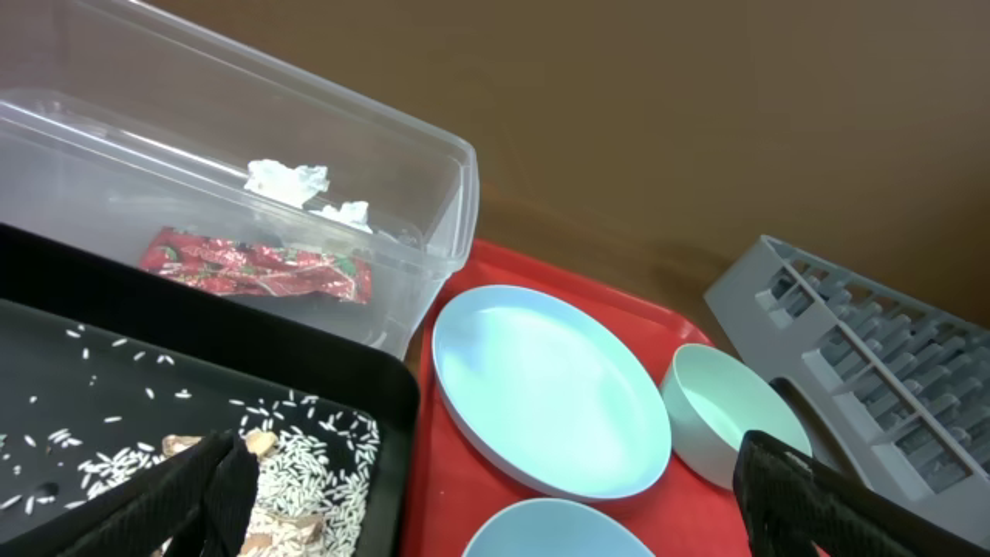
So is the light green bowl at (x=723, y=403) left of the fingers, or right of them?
Right.
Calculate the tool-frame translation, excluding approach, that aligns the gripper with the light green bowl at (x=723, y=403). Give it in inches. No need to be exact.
Right by 8 inches, down by 8 inches.
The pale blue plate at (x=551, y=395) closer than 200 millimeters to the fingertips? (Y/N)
N.
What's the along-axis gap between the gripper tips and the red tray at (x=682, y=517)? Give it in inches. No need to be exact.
About 6 inches.
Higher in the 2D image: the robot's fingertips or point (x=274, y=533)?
The robot's fingertips.
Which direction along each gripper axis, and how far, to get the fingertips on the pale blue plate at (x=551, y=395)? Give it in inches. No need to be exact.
Right by 2 inches, down by 6 inches, forward by 9 inches.
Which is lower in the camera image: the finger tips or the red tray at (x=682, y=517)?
The red tray at (x=682, y=517).
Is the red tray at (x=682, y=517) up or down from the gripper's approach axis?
Down.
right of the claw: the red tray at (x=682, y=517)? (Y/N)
Y.
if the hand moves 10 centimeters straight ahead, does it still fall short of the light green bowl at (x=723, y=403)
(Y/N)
Y.
